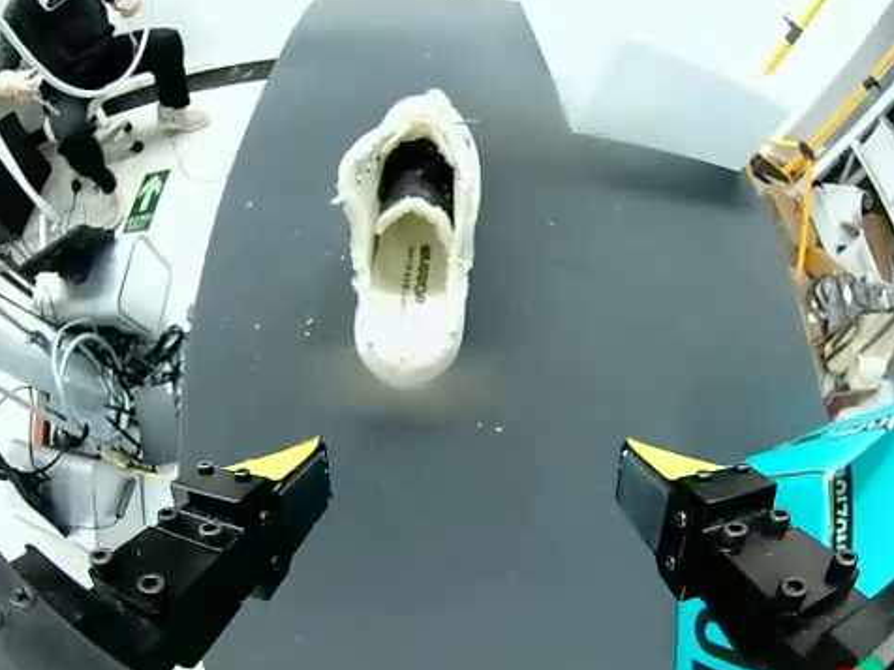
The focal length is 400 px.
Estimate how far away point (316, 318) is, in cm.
28.9
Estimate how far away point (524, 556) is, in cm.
24.6
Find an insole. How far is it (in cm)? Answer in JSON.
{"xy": [410, 254], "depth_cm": 30.3}
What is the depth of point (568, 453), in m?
0.28
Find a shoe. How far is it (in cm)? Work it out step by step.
Location: (410, 173)
Edges: (352, 240), (472, 240)
Apparent size = 472 - 352 = 120 px
Physical size ≈ 7.9 cm
Depth = focal length * physical size / apparent size = 400 * 7.9 / 120 = 26.3 cm
